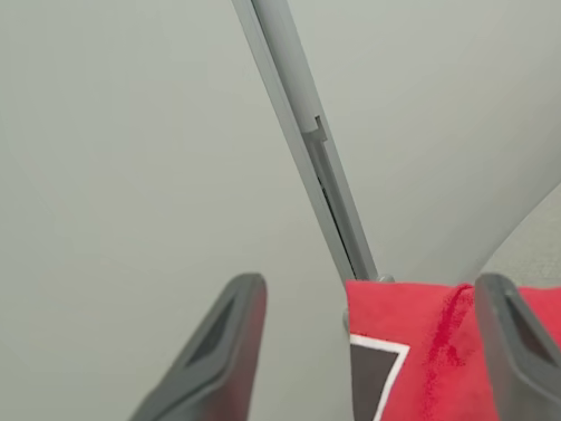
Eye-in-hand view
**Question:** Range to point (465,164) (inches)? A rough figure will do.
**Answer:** ~36 in

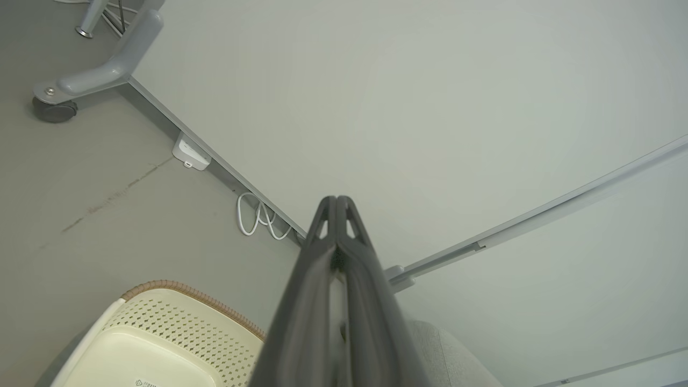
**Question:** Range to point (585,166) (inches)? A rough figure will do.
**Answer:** ~26 in

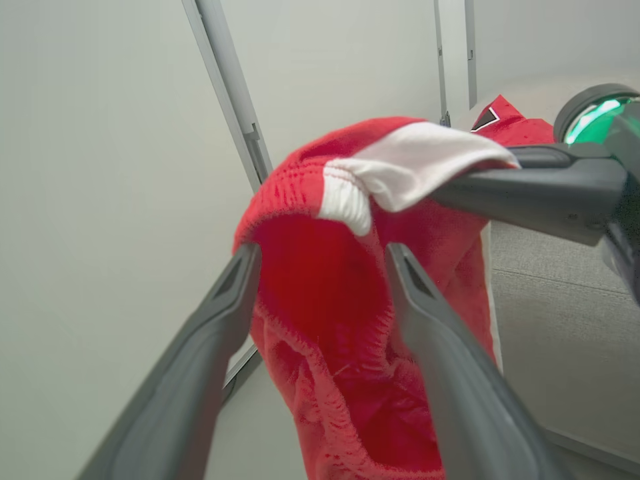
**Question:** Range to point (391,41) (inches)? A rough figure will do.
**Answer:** ~40 in

